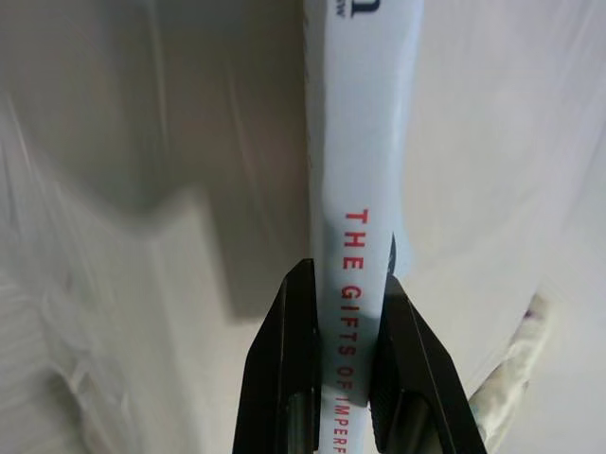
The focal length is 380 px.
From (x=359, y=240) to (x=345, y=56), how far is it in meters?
0.03

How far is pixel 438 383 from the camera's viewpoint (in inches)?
2.57

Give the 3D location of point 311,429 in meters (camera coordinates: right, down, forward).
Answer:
(0.001, 0.036, 0.068)

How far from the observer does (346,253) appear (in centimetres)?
6.5

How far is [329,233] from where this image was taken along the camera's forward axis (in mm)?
65

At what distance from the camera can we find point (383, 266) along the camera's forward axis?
0.07 meters

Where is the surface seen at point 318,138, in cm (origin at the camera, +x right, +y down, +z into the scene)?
(0.2, -1.4, 6.1)

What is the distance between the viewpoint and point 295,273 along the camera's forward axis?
0.288 feet

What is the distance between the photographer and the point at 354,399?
0.08 metres

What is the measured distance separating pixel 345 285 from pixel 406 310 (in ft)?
0.06

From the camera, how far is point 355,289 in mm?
67

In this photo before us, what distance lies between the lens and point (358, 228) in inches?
2.50

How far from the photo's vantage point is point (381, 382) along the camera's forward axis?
0.07m

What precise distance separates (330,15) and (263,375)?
58 mm

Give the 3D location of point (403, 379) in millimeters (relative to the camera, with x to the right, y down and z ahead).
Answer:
(17, 26, 65)
